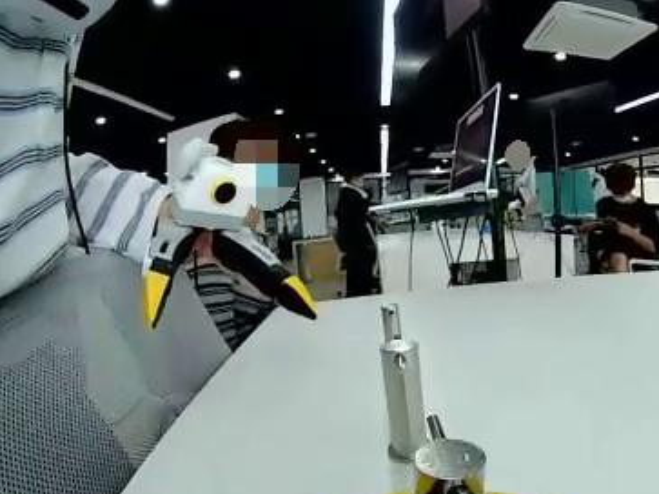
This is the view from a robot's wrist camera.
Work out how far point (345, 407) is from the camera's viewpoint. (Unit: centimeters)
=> 25.9
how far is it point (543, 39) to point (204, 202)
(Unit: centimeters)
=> 355.6
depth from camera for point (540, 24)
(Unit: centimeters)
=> 246.4
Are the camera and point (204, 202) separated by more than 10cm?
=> yes
